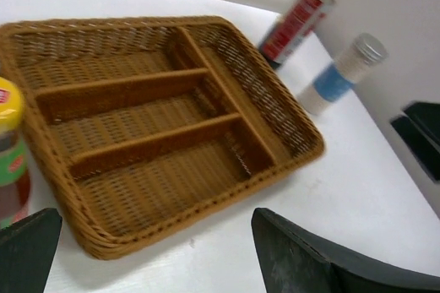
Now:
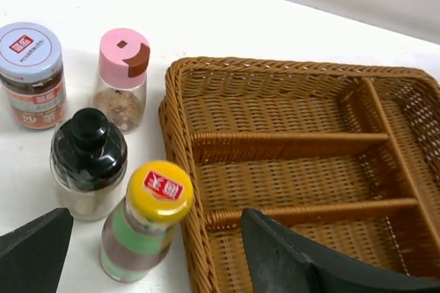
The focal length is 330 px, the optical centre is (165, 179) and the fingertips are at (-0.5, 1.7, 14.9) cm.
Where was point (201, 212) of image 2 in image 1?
[60, 158]
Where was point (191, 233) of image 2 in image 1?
[56, 180]
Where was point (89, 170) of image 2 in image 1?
out of view
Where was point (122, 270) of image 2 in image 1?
out of view
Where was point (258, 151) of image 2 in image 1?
[104, 103]
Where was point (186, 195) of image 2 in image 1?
[14, 99]
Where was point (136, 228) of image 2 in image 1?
out of view
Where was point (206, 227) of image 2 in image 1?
[70, 173]
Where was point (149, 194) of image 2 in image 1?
out of view
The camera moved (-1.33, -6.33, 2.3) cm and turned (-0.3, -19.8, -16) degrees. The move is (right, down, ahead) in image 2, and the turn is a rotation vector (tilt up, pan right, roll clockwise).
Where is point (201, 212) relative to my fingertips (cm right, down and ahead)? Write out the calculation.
Match in image 1: (60, 158)
Lens distortion: small
Corrected for the turn = (60, 158) rotated by (0.3, 19.8, 16) degrees = (186, 146)
Shift in y = 146 - 212 = -66 px
Pixels from centre = 146 - 179 = -33 px
Depth = (focal length · move down - pixels from centre · move ahead) / shift = (330 · (-6.33) - (-33) · 2.3) / (-66) = (-2088.9 - (-75.9)) / (-66) = -2013 / (-66) = 30.5 cm
Right of the camera = (x - centre x) · depth / focal length = (201 - 165) · 30.5 / 330 = 3.3 cm
Down from the camera = (y - centre y) · depth / focal length = (212 - 179) · 30.5 / 330 = 3.0 cm
From the fingertips = (right, down, depth) - fingertips = (3.3, 3.0, 30.5) - (-0.5, 1.7, 14.9) = (3.8, 1.3, 15.6) cm
Between the fingers? no
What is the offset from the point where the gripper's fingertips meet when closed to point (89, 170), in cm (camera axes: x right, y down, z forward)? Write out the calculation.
Match in image 1: out of view, so can't triangulate
Depth ≈ 24.4 cm
Right of the camera = (x - centre x) · depth / focal length = (89 - 165) · 24.4 / 330 = -5.6 cm
Down from the camera = (y - centre y) · depth / focal length = (170 - 179) · 24.4 / 330 = -0.7 cm
From the fingertips = (right, down, depth) - fingertips = (-5.6, -0.7, 24.4) - (-0.5, 1.7, 14.9) = (-5.1, -2.4, 9.5) cm
Between the fingers? no
